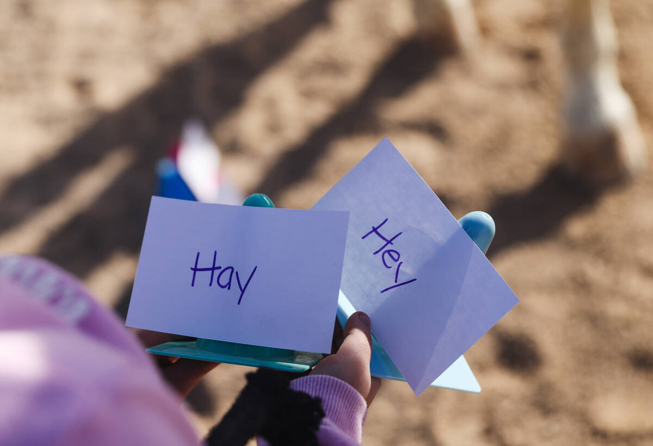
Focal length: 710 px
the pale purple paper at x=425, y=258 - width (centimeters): 8.6
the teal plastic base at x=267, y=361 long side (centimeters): 11.0
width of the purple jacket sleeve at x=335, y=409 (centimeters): 6.5
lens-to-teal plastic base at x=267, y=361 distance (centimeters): 44.7
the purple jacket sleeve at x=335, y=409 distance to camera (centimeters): 41.1
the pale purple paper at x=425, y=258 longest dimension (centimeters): 14.0
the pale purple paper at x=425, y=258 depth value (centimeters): 45.1
